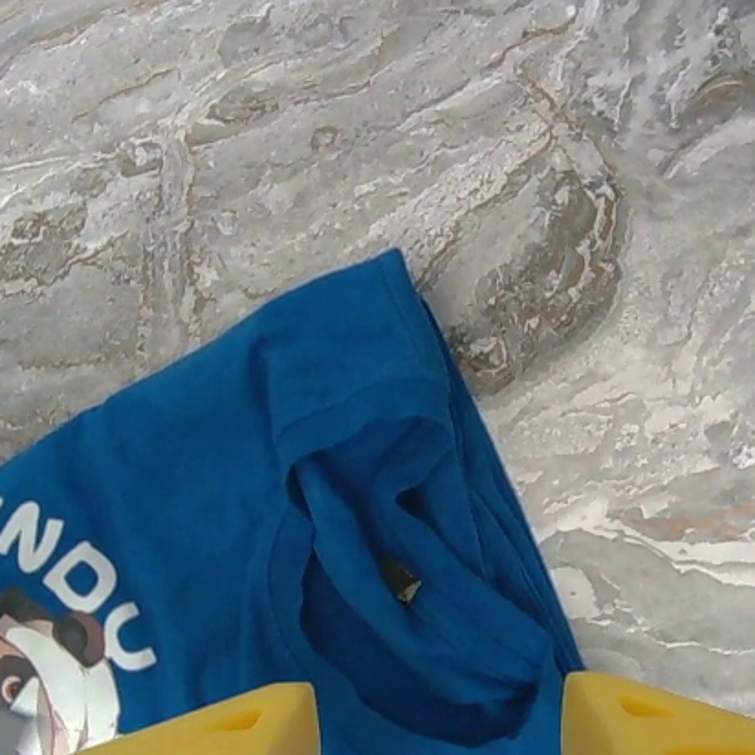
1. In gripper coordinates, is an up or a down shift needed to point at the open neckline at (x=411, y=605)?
Move down.
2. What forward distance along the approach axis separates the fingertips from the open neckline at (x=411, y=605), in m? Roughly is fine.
Close to 0.15 m.
